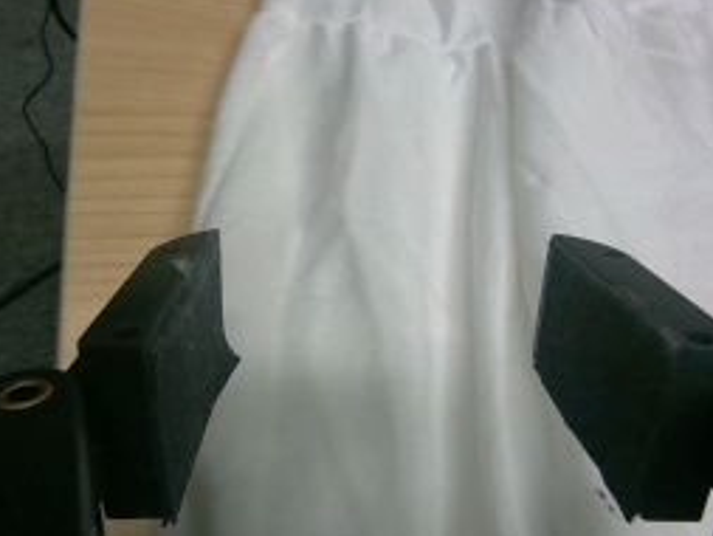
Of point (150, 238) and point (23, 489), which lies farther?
point (150, 238)

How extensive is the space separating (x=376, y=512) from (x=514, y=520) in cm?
3.5

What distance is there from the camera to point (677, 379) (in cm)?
7.5

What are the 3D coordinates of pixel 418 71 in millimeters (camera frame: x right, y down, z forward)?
(26, -84, 262)

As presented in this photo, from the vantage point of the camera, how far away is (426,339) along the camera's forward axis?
7.00 inches

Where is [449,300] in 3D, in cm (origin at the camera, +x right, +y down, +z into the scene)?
(2.8, 1.0, 18.8)

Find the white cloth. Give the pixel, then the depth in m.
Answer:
[393, 176], 0.216 m

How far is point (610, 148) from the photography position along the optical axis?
0.854 ft

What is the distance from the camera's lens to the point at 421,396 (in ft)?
0.547

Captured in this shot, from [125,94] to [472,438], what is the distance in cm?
16.2

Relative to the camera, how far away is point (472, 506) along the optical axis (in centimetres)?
15.3

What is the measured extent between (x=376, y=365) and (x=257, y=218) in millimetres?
59

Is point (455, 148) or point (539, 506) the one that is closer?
point (539, 506)

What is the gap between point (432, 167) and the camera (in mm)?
223

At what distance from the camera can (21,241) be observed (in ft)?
2.692

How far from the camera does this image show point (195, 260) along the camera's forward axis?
0.307 feet

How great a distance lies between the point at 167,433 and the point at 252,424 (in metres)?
0.077

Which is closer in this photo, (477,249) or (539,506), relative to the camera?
(539,506)
